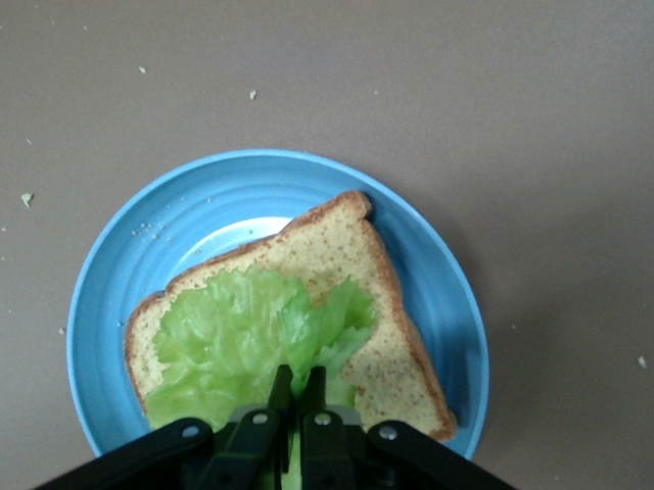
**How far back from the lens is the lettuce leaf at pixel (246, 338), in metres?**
0.157 meters

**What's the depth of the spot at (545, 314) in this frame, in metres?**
0.188 meters

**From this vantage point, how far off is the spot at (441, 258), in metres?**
0.175 meters

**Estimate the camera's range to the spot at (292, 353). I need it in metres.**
0.146 meters

